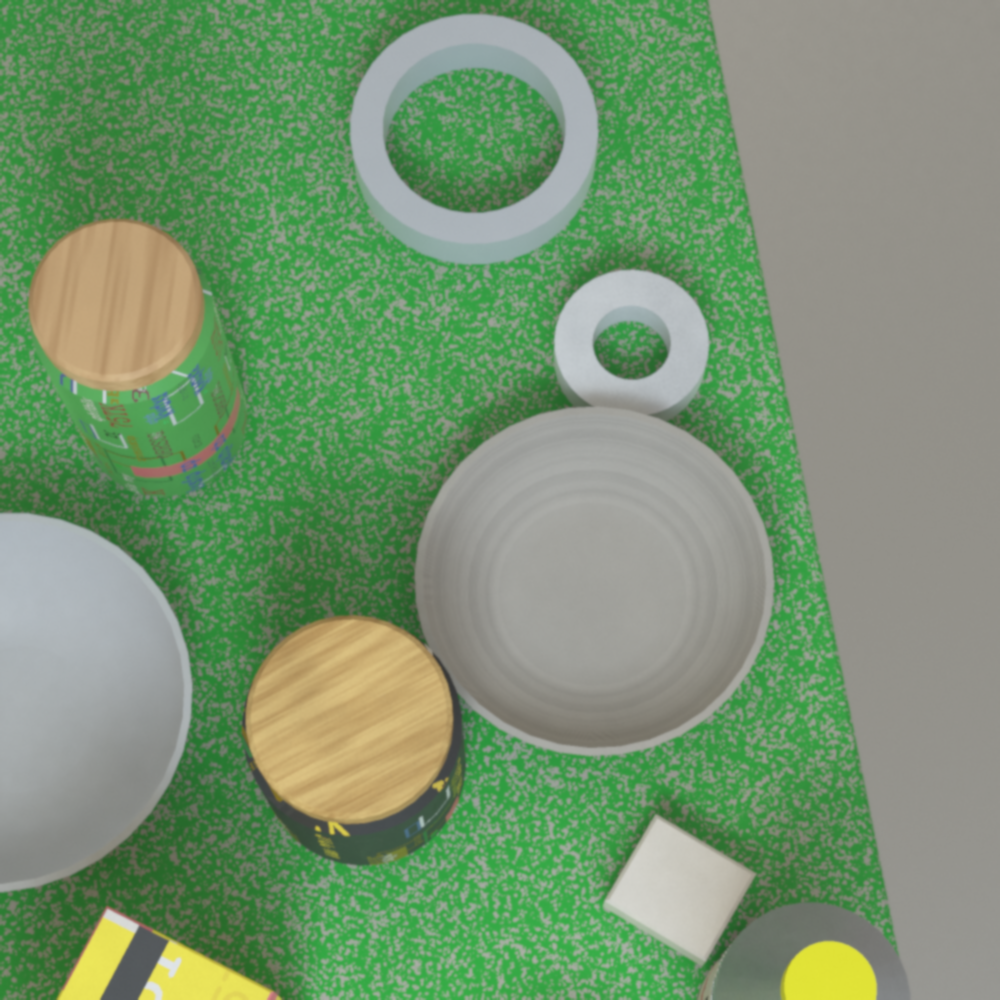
(1) Checking: how far is the block seen at (679, 890) from the spot at pixel (206, 733)? I need it in cm.
Solution: 19.8
(2) What's the distance from my viewpoint to the jar seen at (356, 739)? I need it in cm.
Solution: 93.7
(3) Which of the spot at pixel (950, 938) and the bowl seen at (594, 581) is the camera farther from?
Solution: spot at pixel (950, 938)
(4) Need depth of the block seen at (679, 890) from the camera. I need it in cm.
Solution: 101.0
